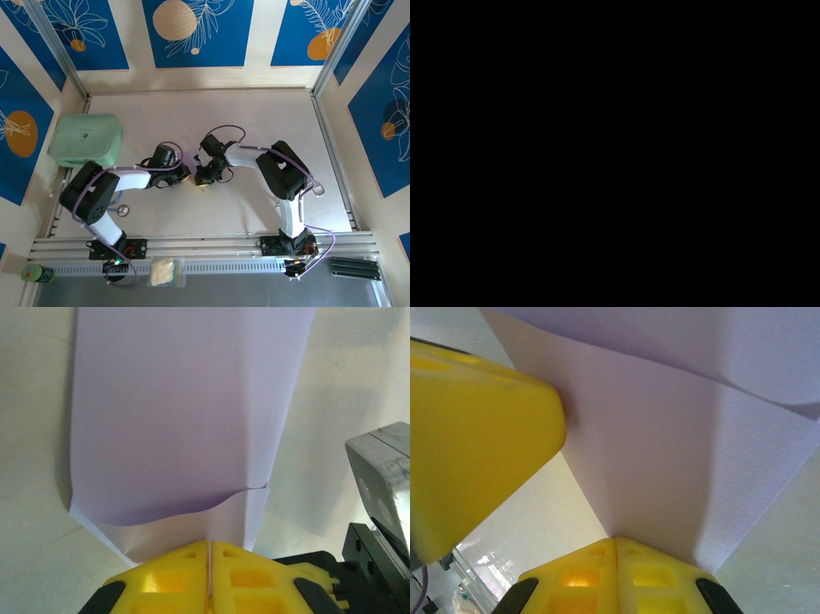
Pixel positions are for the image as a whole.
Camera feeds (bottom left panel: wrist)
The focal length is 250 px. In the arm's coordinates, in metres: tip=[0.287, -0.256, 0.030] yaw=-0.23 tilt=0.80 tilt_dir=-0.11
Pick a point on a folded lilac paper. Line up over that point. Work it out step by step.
Folded lilac paper: at (186, 409)
Going straight down, the gripper lands at: (185, 537)
Gap right in the image ≈ 0.002 m
Gap up in the image ≈ 0.052 m
Image right, in the arm's axes = (cos(yaw), sin(yaw)) = (cos(-0.23), sin(-0.23)) = (0.974, -0.228)
Image up, in the arm's axes = (-sin(yaw), cos(yaw)) = (0.228, 0.974)
Move = gap right × image right + gap up × image up = 0.002 × (0.974, -0.228) + 0.052 × (0.228, 0.974) = (0.014, 0.050) m
New position = tip + move = (0.287, -0.256) + (0.014, 0.050) = (0.301, -0.206) m
Distance to move = √(0.014² + 0.050²) = 0.052 m
Lined up already (within 0.02 m)? 0.052 ≥ 0.02, so no
